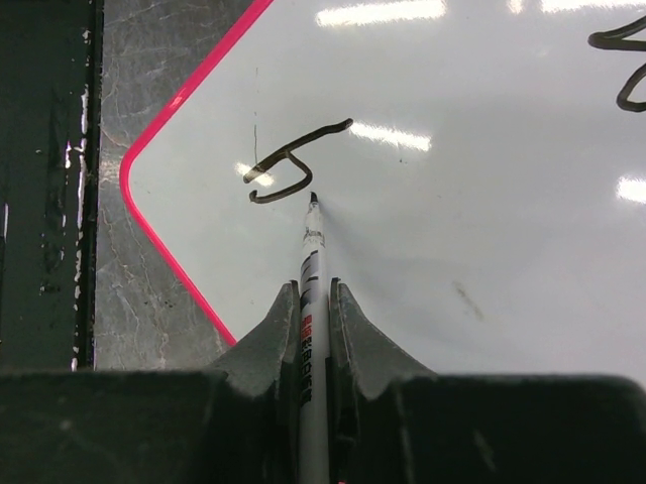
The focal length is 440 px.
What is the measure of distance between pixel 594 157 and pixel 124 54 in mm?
257

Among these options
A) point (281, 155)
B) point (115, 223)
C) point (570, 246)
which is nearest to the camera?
point (570, 246)

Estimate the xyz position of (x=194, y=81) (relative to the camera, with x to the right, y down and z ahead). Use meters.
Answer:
(-0.057, -0.072, 0.194)

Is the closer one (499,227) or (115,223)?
(499,227)

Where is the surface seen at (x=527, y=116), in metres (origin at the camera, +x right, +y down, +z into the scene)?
(0.072, -0.045, 0.154)

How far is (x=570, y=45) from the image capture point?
5.64 inches

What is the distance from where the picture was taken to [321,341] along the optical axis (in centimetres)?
9.4

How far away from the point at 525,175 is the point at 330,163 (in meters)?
0.076

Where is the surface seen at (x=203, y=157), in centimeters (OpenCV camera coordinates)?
(-5.6, -4.0, 20.4)

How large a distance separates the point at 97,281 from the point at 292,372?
21.5 cm

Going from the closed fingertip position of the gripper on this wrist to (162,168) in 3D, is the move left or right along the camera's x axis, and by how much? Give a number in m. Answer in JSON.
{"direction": "left", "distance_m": 0.077}

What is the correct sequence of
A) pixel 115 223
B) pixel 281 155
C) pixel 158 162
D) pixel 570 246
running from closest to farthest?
pixel 570 246 < pixel 281 155 < pixel 158 162 < pixel 115 223

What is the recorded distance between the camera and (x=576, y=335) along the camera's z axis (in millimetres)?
171

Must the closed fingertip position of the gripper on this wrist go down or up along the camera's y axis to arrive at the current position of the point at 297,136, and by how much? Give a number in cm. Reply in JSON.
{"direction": "up", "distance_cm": 6.2}

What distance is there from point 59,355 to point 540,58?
10.69 inches

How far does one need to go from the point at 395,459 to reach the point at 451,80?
0.506ft

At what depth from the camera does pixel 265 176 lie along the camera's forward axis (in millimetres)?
196

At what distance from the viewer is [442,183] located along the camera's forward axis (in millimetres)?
171

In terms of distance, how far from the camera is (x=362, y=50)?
0.166 meters

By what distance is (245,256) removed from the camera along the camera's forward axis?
21.3 centimetres

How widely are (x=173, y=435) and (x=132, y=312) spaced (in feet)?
0.799

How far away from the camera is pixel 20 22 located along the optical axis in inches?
9.88

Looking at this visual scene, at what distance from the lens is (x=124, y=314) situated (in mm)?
251

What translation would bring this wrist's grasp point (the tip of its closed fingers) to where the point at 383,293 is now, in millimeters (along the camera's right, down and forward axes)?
(28, 6, 45)

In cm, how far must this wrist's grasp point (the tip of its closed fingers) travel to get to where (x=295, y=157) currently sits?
6.7

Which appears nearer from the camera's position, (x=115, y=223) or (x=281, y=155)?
(x=281, y=155)

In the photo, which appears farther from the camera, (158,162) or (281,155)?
(158,162)
